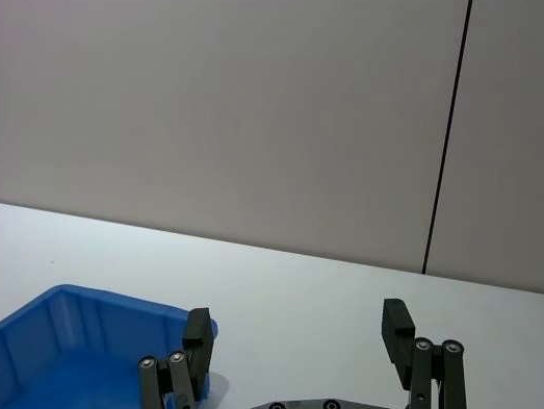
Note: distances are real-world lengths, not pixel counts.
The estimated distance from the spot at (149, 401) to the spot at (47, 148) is 68.5 cm.
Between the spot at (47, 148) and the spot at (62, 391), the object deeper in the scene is the spot at (47, 148).
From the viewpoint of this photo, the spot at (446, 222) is 52.6 cm away.
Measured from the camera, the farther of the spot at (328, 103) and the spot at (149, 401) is the spot at (328, 103).
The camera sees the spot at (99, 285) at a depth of 53.3 cm.
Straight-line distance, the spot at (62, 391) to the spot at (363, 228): 39.9 cm.
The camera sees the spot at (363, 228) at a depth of 57.0 cm.
